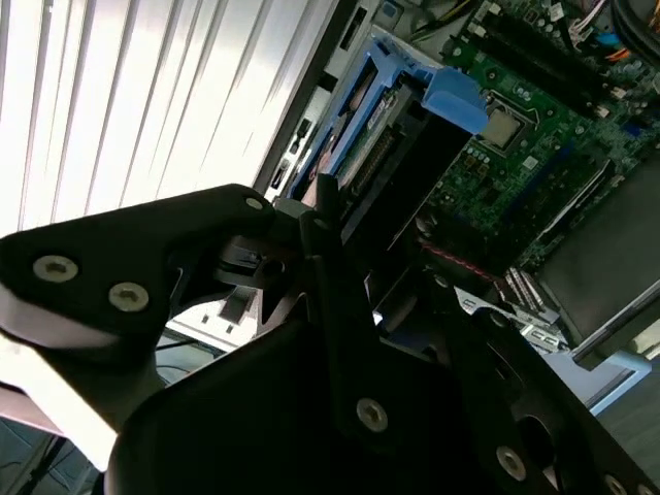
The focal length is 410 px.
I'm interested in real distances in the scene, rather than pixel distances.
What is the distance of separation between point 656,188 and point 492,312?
1.324ft

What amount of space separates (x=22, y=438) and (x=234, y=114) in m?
2.465

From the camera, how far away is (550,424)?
94 millimetres

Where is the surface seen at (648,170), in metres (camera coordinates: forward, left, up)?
(0.422, -0.333, 0.078)

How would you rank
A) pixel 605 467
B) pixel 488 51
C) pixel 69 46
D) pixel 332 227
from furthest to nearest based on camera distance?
pixel 69 46
pixel 488 51
pixel 332 227
pixel 605 467

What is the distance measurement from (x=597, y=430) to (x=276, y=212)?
9.5 cm

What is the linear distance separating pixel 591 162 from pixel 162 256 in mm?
428

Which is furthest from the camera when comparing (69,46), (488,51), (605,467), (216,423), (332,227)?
(69,46)

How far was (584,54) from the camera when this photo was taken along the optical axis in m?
0.379

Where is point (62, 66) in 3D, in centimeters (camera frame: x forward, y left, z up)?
(43.8, 28.9, 19.4)

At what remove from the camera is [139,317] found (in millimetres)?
68

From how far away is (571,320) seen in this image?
42.5 centimetres

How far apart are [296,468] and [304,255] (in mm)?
56

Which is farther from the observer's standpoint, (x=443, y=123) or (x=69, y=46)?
(x=69, y=46)

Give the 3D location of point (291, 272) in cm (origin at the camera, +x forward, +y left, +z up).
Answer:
(11.5, 1.1, -0.8)

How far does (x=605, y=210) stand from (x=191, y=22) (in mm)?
486

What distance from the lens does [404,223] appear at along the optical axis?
0.445 feet

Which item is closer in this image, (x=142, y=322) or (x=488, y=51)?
(x=142, y=322)

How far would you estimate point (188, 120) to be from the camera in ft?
1.510

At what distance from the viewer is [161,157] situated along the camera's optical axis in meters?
0.486

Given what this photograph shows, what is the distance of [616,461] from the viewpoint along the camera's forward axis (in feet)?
0.276

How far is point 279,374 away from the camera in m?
0.073

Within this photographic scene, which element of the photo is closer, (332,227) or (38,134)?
(332,227)
